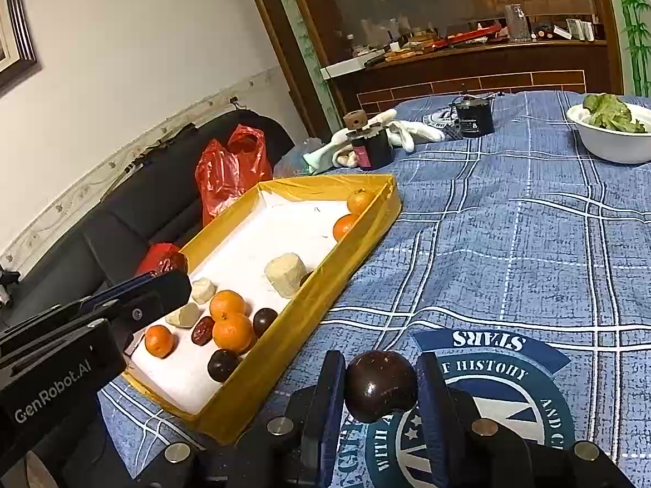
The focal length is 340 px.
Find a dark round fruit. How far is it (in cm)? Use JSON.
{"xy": [380, 386], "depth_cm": 11.1}
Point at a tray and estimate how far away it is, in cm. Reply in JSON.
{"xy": [290, 338], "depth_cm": 24.8}
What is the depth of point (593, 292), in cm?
21.4
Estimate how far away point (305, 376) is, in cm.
24.2
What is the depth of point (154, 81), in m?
1.115
